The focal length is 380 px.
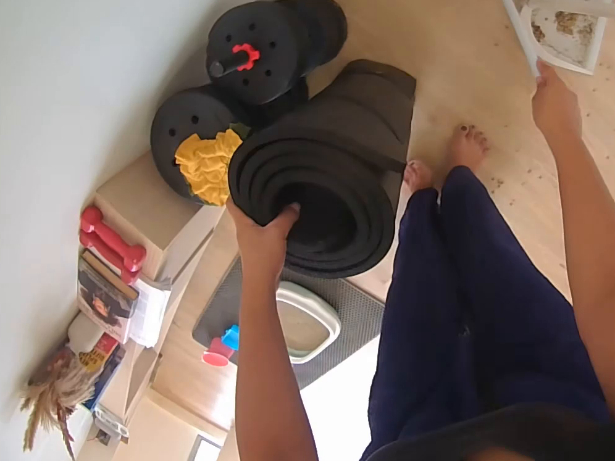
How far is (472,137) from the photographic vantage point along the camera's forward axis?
0.90 meters

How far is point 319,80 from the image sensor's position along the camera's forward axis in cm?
91.2

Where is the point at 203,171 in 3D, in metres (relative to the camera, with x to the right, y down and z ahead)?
(-0.189, -0.098, 0.655)

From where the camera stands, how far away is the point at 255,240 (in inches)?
17.54

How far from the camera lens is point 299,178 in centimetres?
42.0

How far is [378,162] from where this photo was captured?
1.356 ft

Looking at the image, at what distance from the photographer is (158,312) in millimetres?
785

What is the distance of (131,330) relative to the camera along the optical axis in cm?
86.8

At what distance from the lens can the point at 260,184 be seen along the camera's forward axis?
0.44 meters

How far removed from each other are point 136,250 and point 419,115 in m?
0.75

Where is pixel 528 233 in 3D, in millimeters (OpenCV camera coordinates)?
(660, 20, 1006)

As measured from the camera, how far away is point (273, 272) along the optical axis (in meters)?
0.44

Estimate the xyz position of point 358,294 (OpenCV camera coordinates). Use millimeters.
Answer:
(169, 221, 1291)

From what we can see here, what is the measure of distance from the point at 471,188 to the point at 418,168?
0.16m

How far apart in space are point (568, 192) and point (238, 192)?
38.3cm
